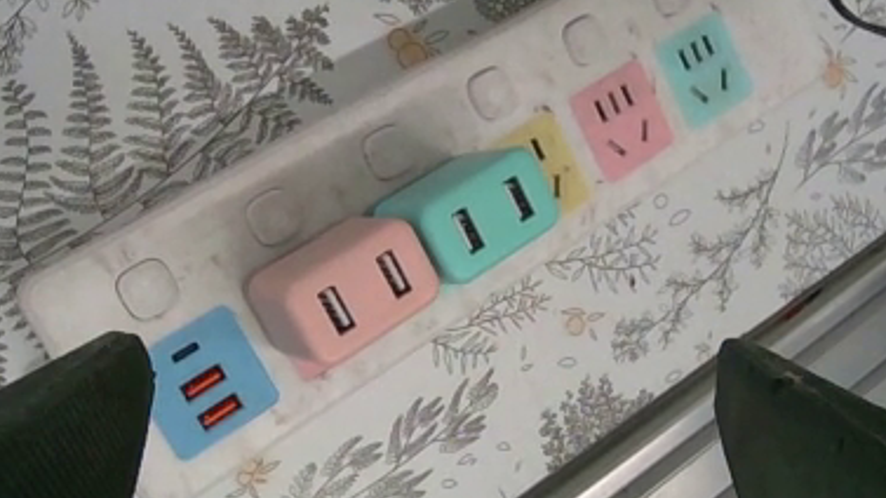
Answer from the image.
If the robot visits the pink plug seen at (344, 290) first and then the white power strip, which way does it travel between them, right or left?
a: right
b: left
b
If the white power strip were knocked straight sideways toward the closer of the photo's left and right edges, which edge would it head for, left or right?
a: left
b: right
a
